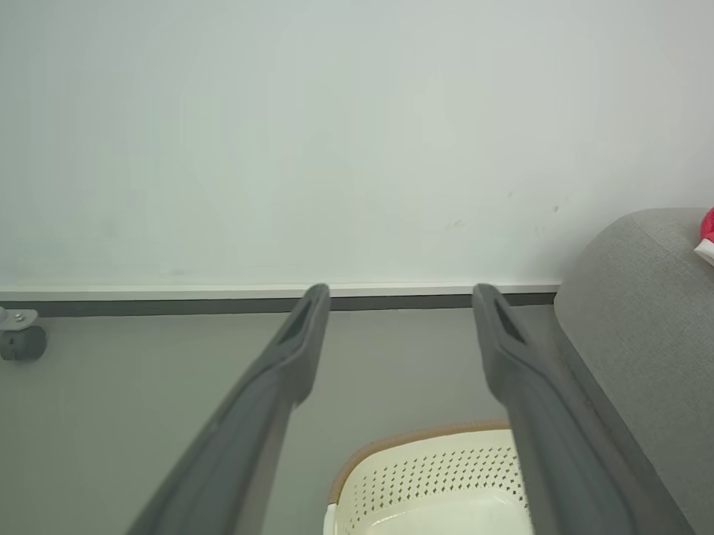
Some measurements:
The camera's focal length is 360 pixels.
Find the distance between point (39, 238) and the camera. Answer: About 0.594 metres.
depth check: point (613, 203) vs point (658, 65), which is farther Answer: Point (613, 203).
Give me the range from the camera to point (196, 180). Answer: About 0.563 metres.
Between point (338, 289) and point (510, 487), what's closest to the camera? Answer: Point (510, 487).
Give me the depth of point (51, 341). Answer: About 0.641 metres.
